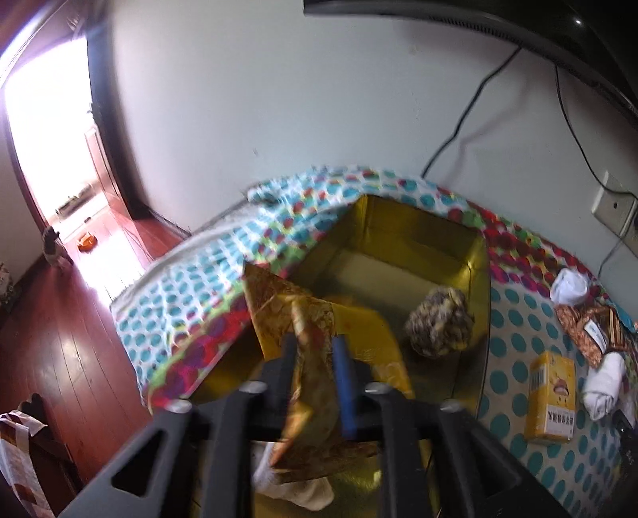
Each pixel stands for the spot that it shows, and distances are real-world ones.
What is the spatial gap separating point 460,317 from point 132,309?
0.542 m

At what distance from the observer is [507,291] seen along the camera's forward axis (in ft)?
0.777

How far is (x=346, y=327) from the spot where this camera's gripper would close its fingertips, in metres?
0.030

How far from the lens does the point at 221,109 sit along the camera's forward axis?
53.1 cm

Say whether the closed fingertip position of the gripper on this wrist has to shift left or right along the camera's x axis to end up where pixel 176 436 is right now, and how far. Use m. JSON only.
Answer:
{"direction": "left", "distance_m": 0.039}

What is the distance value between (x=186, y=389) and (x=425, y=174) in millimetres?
455

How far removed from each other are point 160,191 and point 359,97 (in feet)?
4.112

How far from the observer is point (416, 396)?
16.6cm

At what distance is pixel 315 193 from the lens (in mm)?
374

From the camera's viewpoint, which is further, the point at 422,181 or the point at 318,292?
the point at 422,181

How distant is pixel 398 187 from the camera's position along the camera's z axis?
0.346m

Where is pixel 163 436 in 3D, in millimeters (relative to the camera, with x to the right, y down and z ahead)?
(-46, 49, 51)

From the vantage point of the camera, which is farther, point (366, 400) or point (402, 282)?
point (402, 282)

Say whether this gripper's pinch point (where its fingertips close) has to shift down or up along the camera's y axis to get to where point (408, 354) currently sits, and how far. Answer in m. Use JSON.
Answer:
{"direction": "down", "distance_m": 0.033}

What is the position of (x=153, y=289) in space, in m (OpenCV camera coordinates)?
(-0.343, 0.031, 0.439)

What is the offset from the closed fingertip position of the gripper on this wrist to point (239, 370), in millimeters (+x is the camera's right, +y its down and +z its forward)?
(-51, 30, 21)

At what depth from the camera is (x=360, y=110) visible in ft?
1.195

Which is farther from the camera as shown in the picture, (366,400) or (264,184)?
(264,184)

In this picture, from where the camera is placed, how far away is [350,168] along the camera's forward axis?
39.4 cm

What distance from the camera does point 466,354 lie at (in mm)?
170

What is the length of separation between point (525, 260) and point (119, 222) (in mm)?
2406

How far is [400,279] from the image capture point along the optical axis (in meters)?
0.252

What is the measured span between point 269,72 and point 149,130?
85.3 cm

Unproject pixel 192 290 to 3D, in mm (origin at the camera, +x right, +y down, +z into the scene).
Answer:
(-238, 30, 433)

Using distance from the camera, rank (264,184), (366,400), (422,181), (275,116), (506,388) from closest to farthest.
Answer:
(366,400) < (506,388) < (422,181) < (275,116) < (264,184)

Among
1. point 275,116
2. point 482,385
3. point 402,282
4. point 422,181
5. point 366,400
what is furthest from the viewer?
point 275,116

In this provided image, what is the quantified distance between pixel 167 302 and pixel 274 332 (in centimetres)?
37.7
